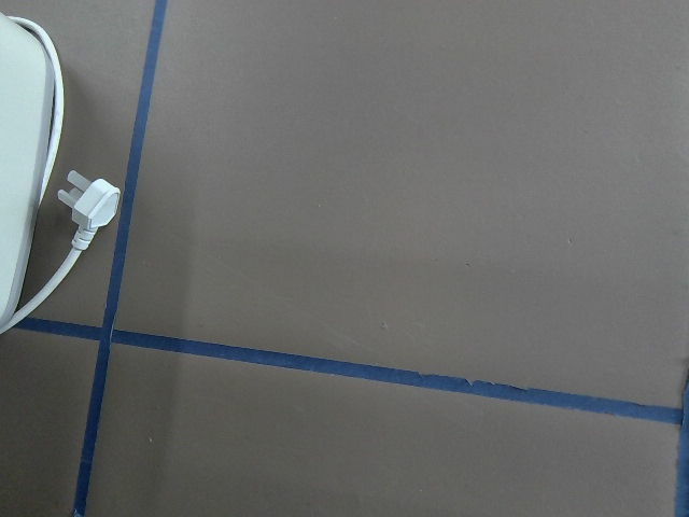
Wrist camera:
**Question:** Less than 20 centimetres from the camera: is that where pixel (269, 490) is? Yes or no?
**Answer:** no

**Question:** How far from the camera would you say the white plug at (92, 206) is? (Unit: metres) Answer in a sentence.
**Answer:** The white plug at (92, 206) sits 0.356 metres from the camera.

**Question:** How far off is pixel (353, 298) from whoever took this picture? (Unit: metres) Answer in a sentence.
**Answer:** The depth of pixel (353, 298) is 0.353 metres.

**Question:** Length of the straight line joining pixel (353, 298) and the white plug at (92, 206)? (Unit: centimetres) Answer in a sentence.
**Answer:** The segment joining pixel (353, 298) and the white plug at (92, 206) has a length of 19.7 centimetres.

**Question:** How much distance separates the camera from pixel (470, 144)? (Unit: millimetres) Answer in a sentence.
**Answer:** Pixel (470, 144) lies at roughly 352 millimetres from the camera.

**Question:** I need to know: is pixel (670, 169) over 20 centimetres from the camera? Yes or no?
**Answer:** yes

